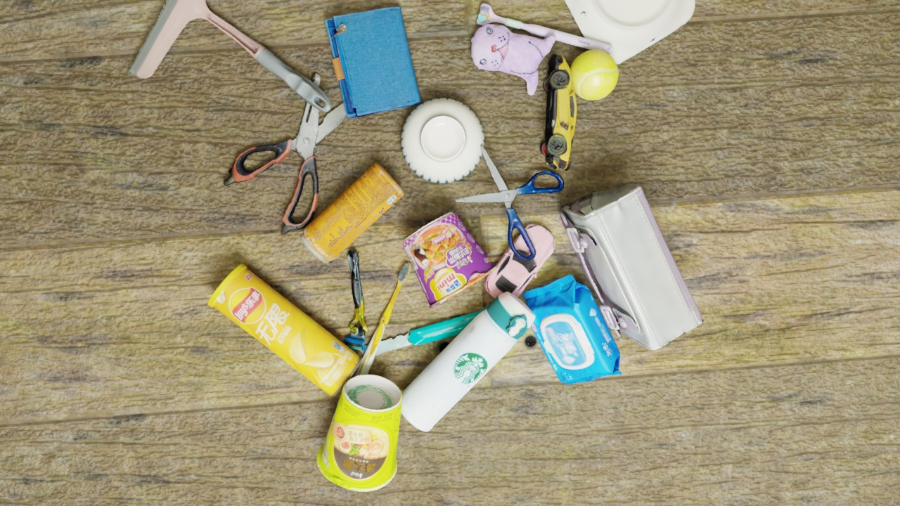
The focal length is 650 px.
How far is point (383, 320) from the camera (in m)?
0.90
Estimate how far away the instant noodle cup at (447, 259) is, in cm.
87.1
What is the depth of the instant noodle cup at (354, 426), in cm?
86.8
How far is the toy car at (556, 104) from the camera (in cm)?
86.7
